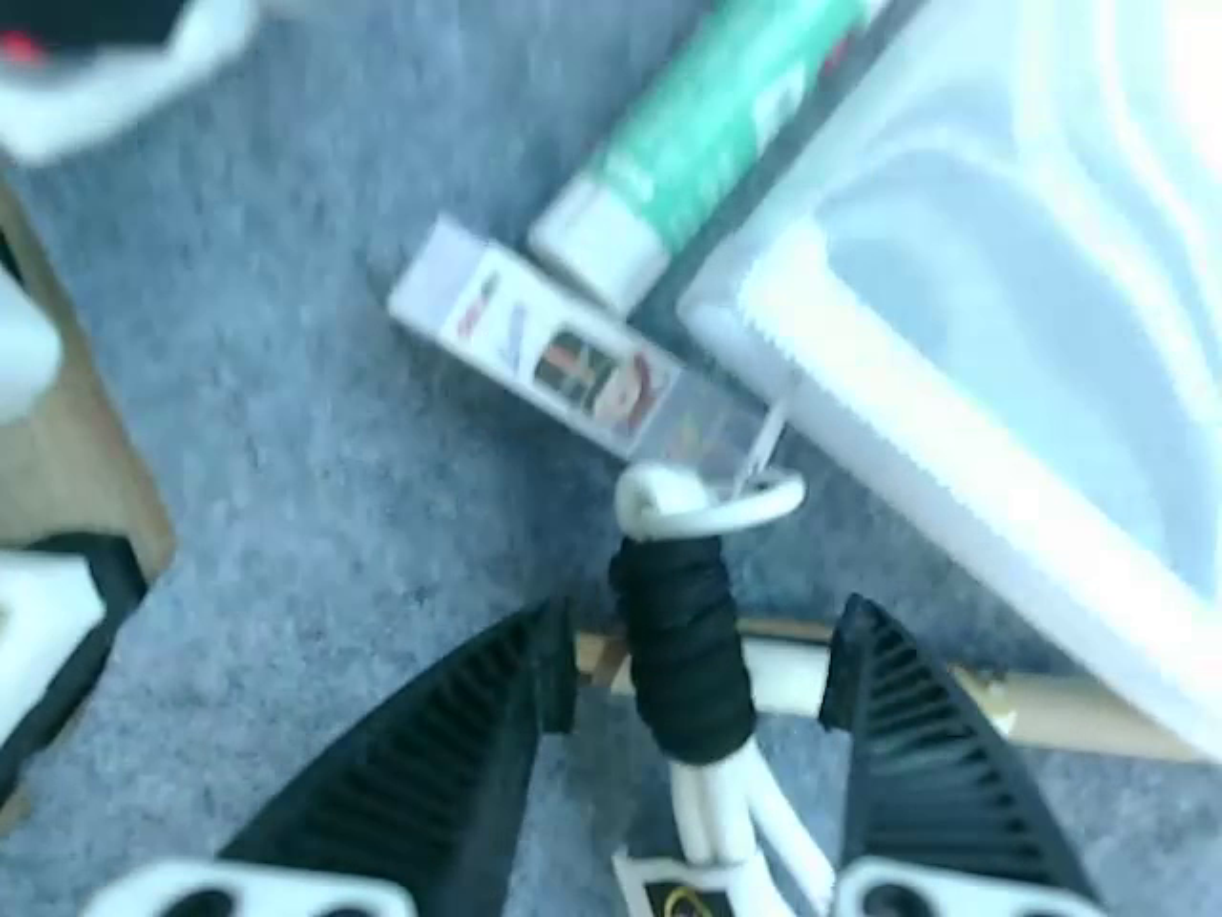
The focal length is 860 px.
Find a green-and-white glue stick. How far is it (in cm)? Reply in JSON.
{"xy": [707, 134], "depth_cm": 13.6}
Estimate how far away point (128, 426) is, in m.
0.139
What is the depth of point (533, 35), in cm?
14.1
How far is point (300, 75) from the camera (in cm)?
13.9
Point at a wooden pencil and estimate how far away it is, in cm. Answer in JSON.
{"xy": [1070, 717], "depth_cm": 14.1}
